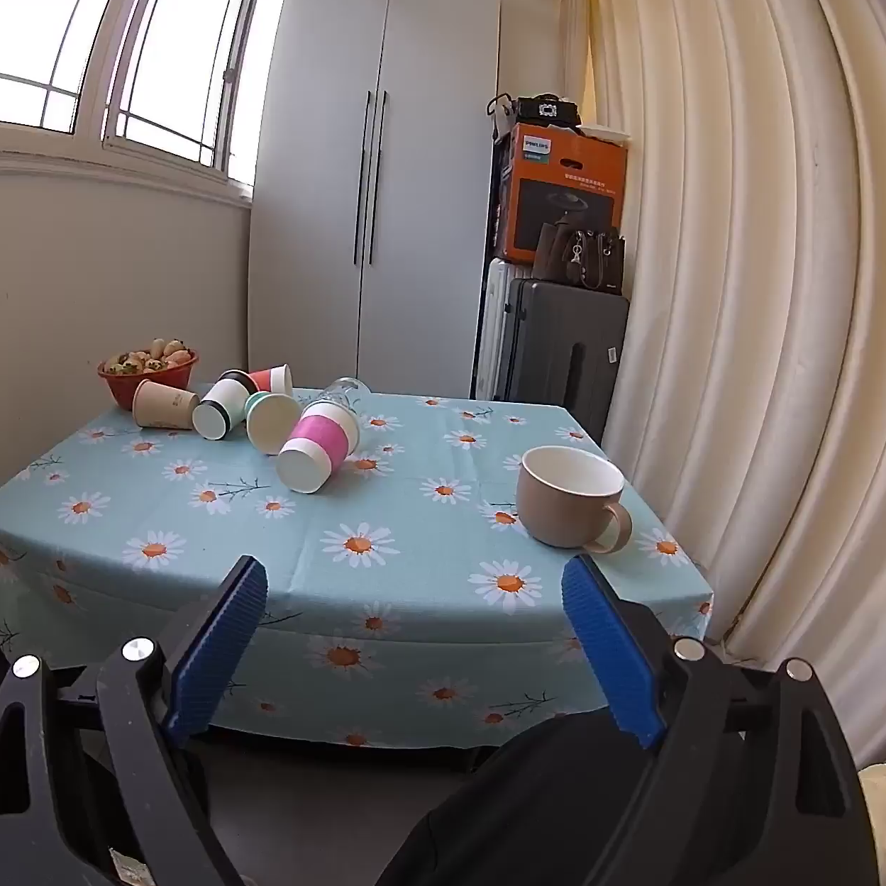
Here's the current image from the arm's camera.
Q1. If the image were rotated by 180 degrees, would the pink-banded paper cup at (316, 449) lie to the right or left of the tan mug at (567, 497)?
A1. Right

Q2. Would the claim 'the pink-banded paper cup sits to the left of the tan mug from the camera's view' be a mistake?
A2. No

